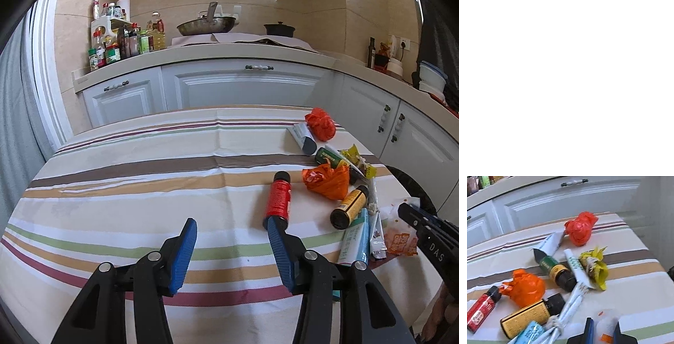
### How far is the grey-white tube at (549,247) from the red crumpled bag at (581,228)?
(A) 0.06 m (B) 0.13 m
(A) 0.06 m

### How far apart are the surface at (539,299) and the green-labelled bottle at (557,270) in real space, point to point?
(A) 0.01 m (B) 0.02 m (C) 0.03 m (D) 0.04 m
(D) 0.04 m

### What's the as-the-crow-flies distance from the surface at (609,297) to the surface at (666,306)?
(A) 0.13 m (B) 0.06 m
(B) 0.06 m

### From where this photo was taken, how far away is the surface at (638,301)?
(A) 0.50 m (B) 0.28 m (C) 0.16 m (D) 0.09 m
(C) 0.16 m

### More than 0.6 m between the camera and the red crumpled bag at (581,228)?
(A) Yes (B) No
(B) No

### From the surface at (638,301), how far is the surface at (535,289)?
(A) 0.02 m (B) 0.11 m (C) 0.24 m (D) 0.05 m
(B) 0.11 m

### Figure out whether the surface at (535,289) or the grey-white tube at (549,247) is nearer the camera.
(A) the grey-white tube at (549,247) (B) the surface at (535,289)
(B) the surface at (535,289)

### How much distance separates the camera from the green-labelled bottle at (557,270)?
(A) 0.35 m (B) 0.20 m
(B) 0.20 m

